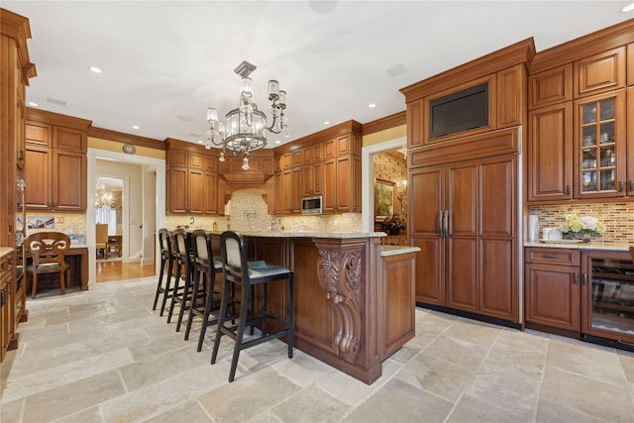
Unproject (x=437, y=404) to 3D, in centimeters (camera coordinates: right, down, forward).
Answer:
(74, 118, 170)

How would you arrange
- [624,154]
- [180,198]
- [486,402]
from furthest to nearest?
[180,198]
[624,154]
[486,402]

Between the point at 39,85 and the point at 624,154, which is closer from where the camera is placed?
the point at 624,154

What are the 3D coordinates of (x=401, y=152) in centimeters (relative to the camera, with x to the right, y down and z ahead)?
(227, -159, 745)

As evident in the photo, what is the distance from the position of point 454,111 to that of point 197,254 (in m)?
3.35

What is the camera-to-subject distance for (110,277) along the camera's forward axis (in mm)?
5766

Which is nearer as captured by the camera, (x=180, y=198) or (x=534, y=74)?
(x=534, y=74)

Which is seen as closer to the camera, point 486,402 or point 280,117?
point 486,402

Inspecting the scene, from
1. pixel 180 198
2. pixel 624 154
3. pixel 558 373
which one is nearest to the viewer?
pixel 558 373

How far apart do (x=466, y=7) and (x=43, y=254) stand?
246 inches

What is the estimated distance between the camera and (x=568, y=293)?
2.70m

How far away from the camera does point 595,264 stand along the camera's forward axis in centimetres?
259

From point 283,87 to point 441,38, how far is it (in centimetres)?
196

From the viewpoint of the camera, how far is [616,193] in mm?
2664

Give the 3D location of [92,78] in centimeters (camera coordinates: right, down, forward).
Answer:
(-285, -168, 353)

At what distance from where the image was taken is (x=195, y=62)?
10.3 feet

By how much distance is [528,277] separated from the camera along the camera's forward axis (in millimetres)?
2893

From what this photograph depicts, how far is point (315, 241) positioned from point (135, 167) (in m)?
8.38

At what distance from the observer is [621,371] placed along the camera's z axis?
81.4 inches

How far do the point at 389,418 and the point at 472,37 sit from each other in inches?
131

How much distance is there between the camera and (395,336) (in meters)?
2.32

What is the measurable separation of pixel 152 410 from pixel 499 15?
13.1 ft

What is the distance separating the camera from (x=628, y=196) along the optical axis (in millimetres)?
2621
